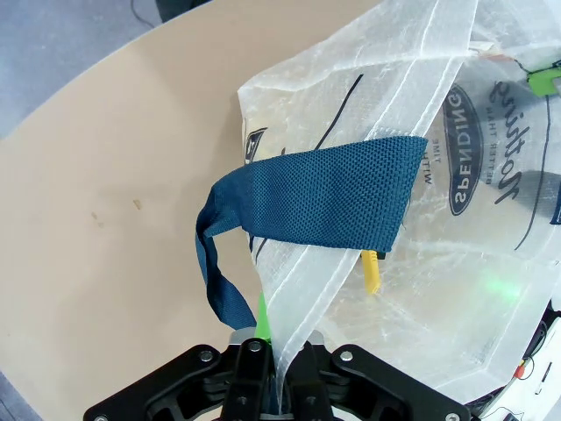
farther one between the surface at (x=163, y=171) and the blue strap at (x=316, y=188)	The surface at (x=163, y=171)
